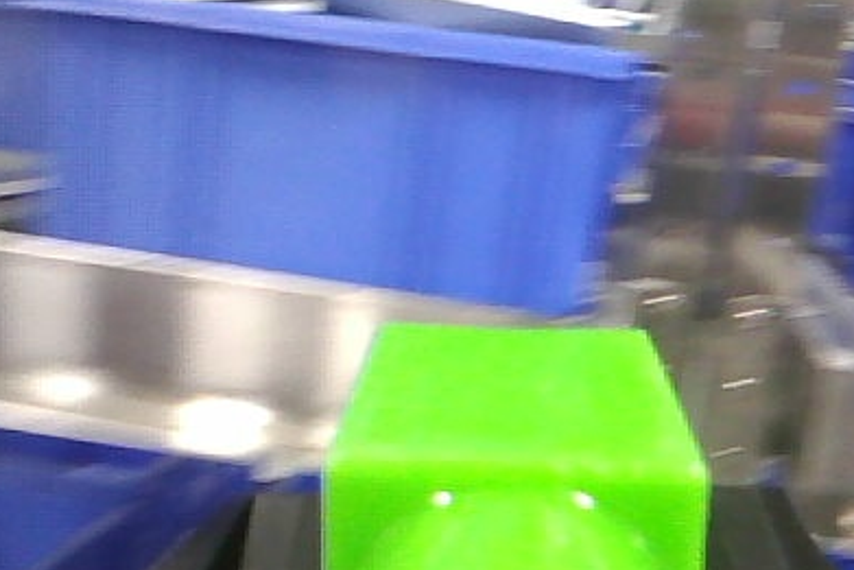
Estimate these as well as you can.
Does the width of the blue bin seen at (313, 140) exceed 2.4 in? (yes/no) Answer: yes
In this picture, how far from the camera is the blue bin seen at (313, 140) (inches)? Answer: 24 in or so.
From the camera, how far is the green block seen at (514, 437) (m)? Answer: That's 0.09 m.
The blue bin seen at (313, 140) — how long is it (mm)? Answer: I'd guess 341 mm.
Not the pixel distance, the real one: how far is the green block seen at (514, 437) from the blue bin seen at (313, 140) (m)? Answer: Looks like 0.53 m.
